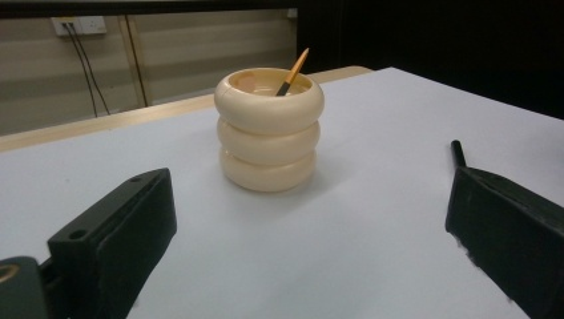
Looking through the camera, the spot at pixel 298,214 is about 262 mm away.
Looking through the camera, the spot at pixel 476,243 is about 81 mm away.
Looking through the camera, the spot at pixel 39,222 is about 239 mm away.
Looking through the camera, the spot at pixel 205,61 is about 1561 mm away.
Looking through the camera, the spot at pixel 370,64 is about 1368 mm away.
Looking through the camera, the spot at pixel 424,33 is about 1092 mm away.
